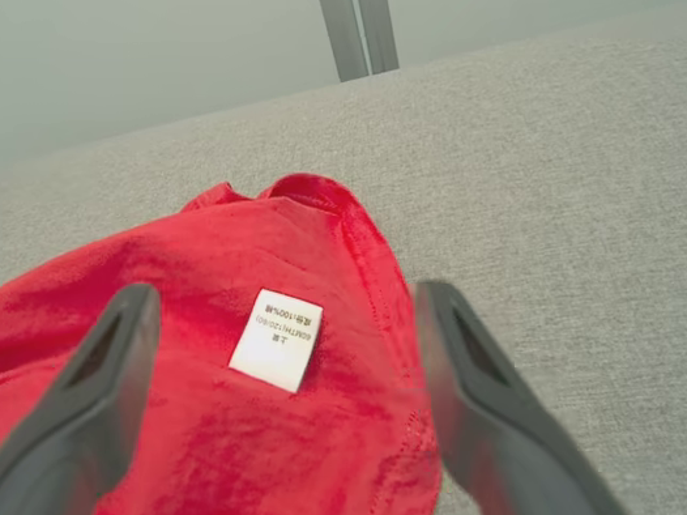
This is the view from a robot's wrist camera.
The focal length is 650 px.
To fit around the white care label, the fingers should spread 0.025 m.
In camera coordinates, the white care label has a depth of 0.231 m.
